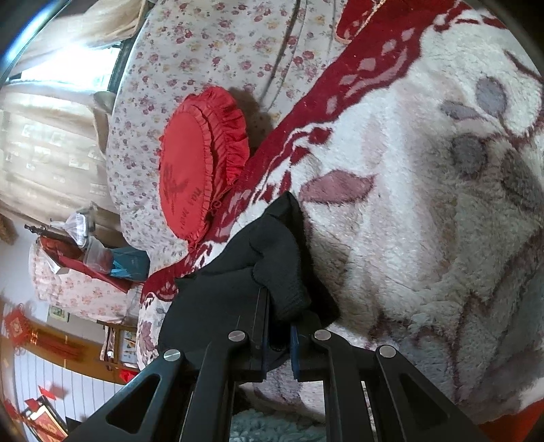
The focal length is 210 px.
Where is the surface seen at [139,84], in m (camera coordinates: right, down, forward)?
(-0.413, -0.481, 0.409)

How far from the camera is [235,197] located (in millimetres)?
300

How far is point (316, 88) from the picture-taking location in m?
0.190

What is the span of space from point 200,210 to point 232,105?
232 mm

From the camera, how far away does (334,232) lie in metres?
0.124

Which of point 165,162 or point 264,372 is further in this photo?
point 165,162

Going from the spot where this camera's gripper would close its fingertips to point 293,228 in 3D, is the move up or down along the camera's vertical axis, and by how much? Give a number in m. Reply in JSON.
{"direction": "up", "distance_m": 0.045}

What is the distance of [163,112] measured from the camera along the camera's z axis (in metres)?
0.475

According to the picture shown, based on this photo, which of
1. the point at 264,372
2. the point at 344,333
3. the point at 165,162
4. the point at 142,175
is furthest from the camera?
the point at 142,175

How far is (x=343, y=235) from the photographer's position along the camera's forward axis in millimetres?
119

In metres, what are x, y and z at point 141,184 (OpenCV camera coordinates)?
(-0.530, -0.226, 0.696)

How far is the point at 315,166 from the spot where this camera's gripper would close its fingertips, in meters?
0.103

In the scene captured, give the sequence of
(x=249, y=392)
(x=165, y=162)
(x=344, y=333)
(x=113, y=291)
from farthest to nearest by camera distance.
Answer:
(x=113, y=291) → (x=165, y=162) → (x=249, y=392) → (x=344, y=333)

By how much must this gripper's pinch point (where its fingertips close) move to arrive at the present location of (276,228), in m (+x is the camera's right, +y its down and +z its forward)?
(0.001, -0.044, 0.005)

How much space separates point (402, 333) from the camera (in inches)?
3.23

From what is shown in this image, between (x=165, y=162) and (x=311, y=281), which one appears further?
(x=165, y=162)

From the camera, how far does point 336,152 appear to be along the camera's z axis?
0.142m

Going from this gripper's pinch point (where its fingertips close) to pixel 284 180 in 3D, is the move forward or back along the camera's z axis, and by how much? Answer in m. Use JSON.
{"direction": "forward", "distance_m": 0.062}

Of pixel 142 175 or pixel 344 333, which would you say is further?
pixel 142 175

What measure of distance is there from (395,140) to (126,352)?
1882 millimetres

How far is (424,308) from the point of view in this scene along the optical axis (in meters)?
0.075

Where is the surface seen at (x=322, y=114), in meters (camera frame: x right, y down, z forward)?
(0.045, -0.117, 0.166)

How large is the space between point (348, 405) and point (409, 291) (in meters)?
0.063

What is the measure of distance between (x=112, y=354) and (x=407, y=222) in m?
1.844

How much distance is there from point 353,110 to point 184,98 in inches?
20.79

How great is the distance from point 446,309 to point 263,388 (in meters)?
0.157

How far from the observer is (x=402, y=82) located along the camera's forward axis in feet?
0.295
